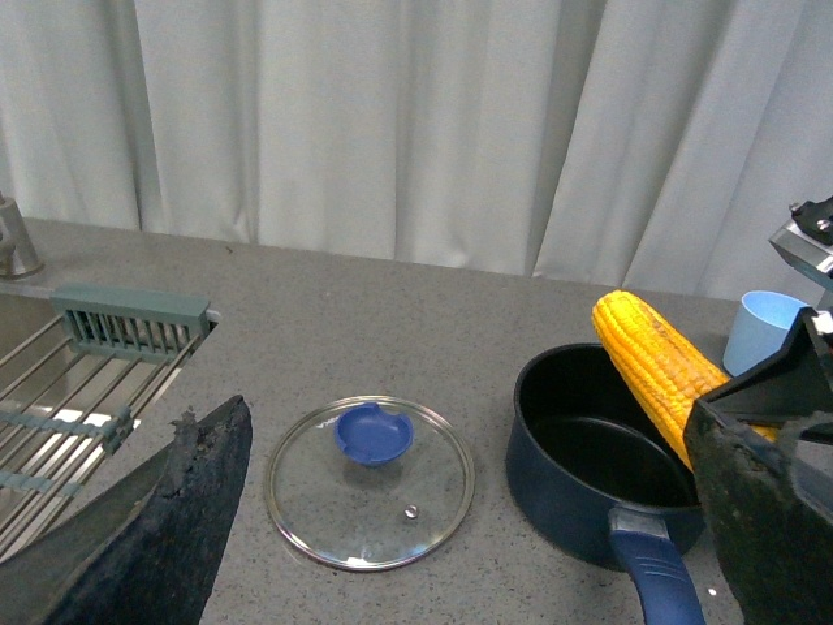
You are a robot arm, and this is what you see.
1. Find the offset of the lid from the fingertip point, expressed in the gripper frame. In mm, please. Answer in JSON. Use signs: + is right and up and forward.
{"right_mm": -45, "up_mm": -253, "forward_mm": 216}
